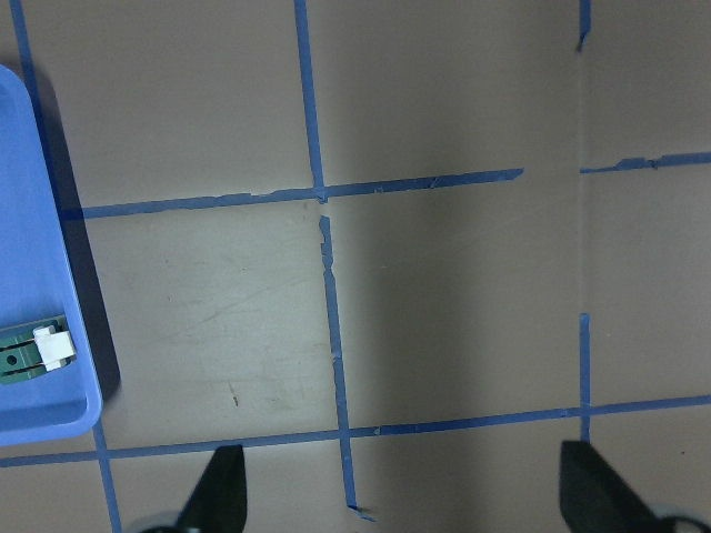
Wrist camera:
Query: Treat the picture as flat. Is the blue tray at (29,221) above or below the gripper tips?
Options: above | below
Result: above
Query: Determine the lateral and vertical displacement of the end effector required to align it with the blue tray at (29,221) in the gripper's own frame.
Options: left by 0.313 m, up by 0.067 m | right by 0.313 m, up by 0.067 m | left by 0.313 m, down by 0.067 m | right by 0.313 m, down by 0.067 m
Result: left by 0.313 m, up by 0.067 m
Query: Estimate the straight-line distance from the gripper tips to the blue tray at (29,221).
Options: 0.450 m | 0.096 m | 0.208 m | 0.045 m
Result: 0.450 m
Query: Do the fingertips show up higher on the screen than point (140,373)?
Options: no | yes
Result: no
